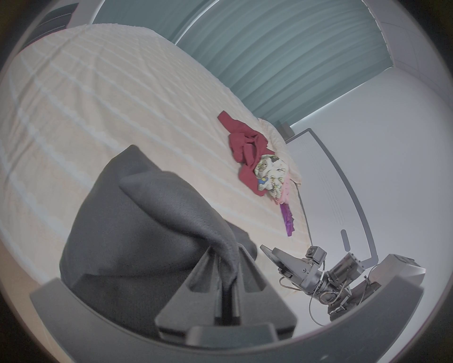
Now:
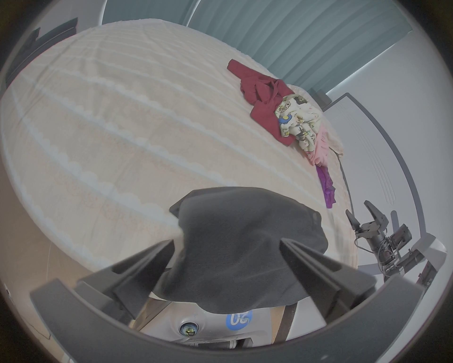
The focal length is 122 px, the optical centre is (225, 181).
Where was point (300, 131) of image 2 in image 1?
[272, 187]
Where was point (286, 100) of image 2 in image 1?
[264, 159]
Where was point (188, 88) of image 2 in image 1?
[195, 156]
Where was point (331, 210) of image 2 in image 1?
[291, 237]
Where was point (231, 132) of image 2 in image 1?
[229, 200]
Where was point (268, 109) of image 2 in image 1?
[251, 171]
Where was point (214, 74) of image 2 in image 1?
[209, 130]
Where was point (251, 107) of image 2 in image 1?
[238, 166]
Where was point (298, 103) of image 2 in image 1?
[272, 161]
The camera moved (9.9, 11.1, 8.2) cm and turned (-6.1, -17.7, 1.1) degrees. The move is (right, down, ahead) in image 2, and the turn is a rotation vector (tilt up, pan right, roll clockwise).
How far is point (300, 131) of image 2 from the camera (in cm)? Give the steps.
Same point in image 1: (272, 187)
Lens distortion: too large to triangulate
Estimated depth ~ 28.6 cm
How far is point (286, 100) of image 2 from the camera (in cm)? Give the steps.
Same point in image 1: (264, 159)
Lens distortion: too large to triangulate
Estimated depth ~ 30.6 cm
